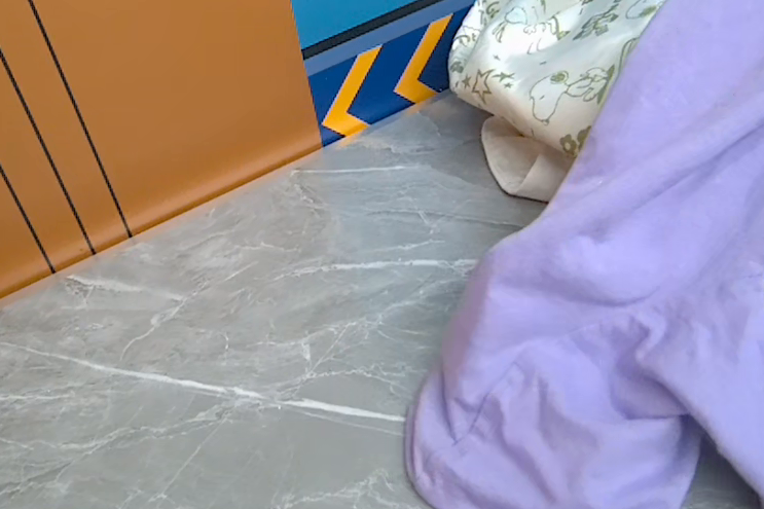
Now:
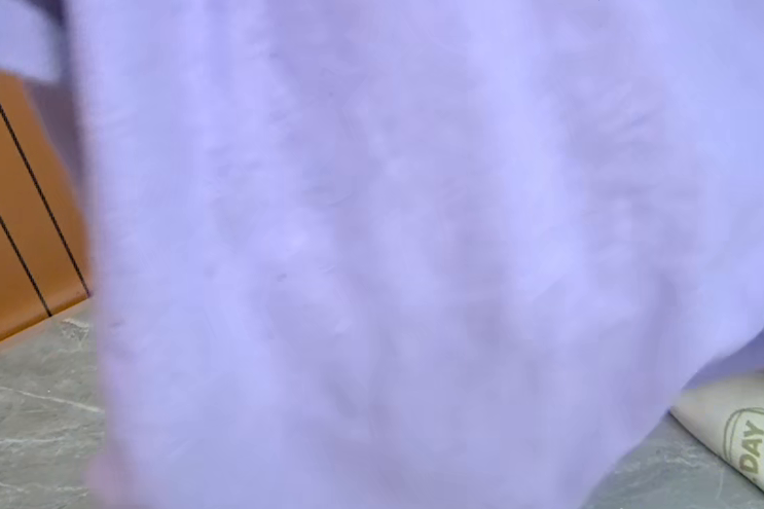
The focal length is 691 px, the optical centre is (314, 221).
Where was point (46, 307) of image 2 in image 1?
[50, 264]
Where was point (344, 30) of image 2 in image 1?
moved
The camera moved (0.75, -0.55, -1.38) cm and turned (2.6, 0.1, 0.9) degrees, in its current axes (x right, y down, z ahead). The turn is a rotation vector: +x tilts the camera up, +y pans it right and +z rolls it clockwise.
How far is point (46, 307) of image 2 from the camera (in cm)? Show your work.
Match in image 1: (50, 264)
Lens distortion: small
With the camera's turn undone = (50, 264) rotated by (-2.6, -0.1, -0.9) degrees = (49, 300)
Parallax in y = 300 − 307 = -7 px, too small to triangulate
Depth by eye ≈ 62.8 cm
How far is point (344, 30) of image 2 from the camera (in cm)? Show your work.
Match in image 1: it moved, so can't triangulate
Depth by eye ≈ 14.5 cm
